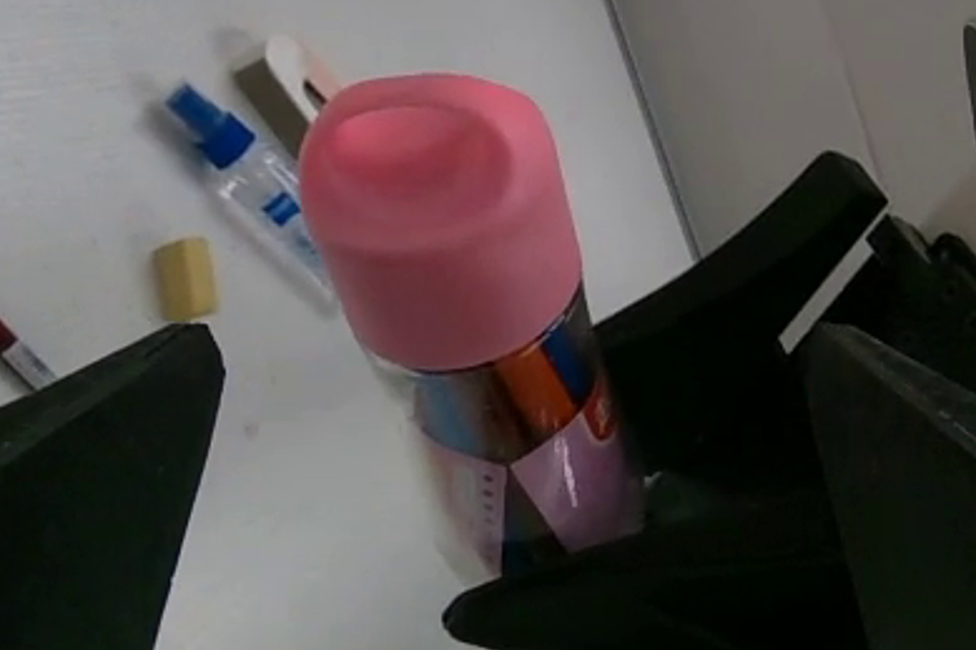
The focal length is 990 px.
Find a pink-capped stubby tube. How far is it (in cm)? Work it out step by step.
Pixel: (432, 181)
Edge pixels: (366, 345), (580, 290)
Apparent span = sqrt((580 - 366)^2 + (345 - 290)^2) = 221 px
Actual span: about 3.6 cm
Distance = focal length * actual span / apparent span = 990 * 3.6 / 221 = 16.1 cm
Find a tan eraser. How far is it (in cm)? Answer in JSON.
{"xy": [186, 289], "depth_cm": 40.7}
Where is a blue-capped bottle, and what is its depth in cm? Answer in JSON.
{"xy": [254, 176], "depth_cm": 44.2}
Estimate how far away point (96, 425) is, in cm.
11.0
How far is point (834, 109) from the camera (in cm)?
83.5
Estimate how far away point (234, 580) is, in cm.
41.0
